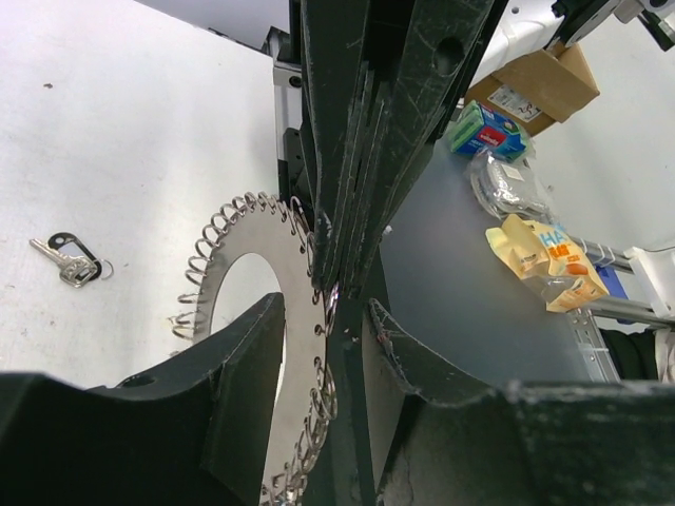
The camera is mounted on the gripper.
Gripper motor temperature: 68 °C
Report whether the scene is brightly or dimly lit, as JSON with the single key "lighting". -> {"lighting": "bright"}
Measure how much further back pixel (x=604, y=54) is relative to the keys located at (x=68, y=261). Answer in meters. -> 1.78
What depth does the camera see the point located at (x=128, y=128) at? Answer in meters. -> 0.42
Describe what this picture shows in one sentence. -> Dark gripper fingers are around a flat metallic ring edged with small wire loops, with a key on a pale surface to the left and some packages and a cardboard box to the right.
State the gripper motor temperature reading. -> The gripper motor temperature is 68 °C.
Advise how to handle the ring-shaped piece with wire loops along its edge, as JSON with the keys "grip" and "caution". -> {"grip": "hold the flat band gently between the fingers", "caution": "avoid snagging or bending the wire loops"}
